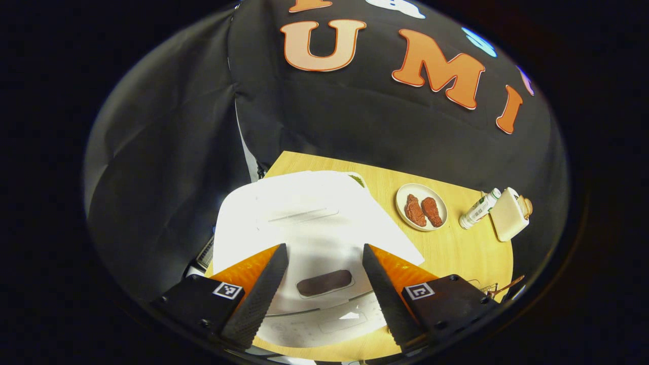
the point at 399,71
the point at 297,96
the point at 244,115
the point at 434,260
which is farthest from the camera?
the point at 244,115

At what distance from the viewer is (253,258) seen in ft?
0.373

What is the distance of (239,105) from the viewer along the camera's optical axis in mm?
615

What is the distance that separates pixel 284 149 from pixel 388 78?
1.948ft

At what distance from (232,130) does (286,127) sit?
29.7 centimetres

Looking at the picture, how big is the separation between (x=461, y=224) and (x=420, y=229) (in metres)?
0.188

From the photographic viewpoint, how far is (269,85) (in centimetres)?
53.8

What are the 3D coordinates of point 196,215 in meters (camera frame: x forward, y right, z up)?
(0.641, -0.674, -0.193)

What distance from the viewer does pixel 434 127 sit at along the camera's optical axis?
0.449m

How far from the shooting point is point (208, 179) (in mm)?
659

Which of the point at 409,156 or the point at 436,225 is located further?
the point at 409,156

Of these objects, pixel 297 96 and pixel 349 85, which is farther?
pixel 297 96

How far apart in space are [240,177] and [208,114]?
512 millimetres

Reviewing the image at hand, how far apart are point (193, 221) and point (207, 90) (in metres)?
0.721

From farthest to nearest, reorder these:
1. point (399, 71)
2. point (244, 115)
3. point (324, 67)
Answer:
point (244, 115)
point (324, 67)
point (399, 71)

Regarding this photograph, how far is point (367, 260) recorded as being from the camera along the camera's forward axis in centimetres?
13.0

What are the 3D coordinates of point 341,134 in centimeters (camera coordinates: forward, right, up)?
(60.9, 6.6, 21.5)

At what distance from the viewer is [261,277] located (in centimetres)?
8.8

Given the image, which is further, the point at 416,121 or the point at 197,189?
the point at 197,189

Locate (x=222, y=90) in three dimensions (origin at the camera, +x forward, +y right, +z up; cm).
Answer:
(49.4, -45.1, 45.8)

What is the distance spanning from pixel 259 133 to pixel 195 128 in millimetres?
335

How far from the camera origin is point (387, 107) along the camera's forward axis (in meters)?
0.463

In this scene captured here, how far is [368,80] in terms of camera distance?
0.414 m
